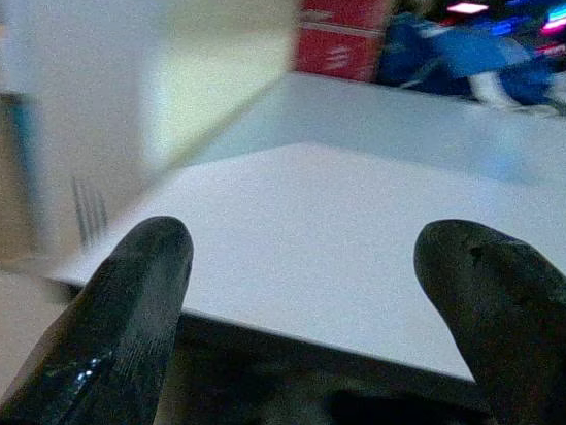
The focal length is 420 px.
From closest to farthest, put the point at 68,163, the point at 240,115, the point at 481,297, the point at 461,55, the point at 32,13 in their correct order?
the point at 481,297, the point at 32,13, the point at 68,163, the point at 240,115, the point at 461,55

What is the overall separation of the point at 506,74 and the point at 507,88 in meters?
0.027

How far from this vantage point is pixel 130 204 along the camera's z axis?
30.2 cm

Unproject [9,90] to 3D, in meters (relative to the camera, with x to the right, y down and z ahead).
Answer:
(-0.191, -0.085, 0.283)

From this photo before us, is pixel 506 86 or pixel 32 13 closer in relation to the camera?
pixel 32 13

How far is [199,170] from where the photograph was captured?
311mm

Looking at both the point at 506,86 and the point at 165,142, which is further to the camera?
the point at 506,86

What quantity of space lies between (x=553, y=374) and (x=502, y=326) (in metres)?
0.011

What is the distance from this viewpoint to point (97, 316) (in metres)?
0.062

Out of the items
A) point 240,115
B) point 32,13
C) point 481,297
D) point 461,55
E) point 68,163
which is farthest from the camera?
point 461,55

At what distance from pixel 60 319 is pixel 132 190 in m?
0.246

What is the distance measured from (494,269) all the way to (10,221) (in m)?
0.378

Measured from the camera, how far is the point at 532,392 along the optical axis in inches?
2.70

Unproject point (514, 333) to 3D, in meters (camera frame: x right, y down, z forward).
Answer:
(0.039, 0.020, 0.071)

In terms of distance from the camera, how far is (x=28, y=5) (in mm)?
253

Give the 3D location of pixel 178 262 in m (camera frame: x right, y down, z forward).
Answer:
(-0.023, 0.011, 0.092)

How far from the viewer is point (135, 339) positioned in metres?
0.065

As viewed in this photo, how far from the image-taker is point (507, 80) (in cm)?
87.6

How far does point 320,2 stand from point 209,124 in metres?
0.552

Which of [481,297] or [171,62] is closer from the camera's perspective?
[481,297]

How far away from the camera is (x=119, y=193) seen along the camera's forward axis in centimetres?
29.9

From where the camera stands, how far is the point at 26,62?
0.270 m

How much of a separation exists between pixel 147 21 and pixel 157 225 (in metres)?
0.214
